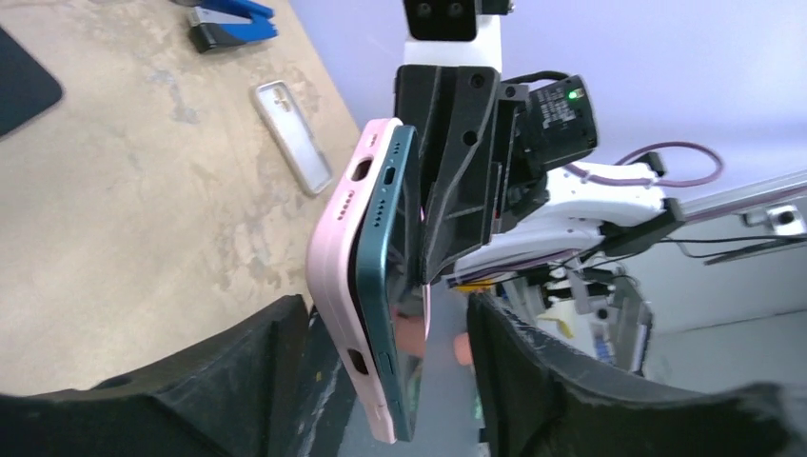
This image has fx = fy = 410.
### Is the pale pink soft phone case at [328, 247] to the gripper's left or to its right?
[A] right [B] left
[B]

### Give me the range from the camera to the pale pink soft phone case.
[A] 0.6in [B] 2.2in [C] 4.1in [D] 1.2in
[C]

